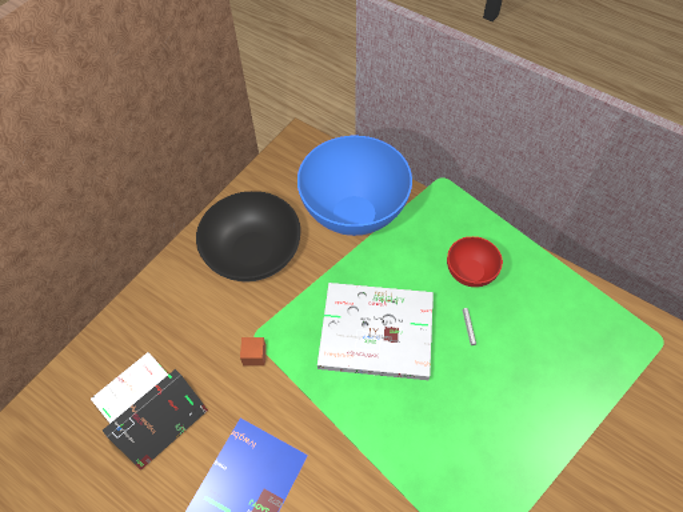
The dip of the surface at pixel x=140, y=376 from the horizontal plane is 0°.
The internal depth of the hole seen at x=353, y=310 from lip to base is 0.8 centimeters.
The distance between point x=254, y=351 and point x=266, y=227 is 23.9 centimeters.
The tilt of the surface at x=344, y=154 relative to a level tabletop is 68°.
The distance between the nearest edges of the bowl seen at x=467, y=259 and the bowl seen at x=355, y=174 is 9.7 centimeters.
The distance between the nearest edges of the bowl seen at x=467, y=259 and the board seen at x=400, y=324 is 4.0 centimeters.
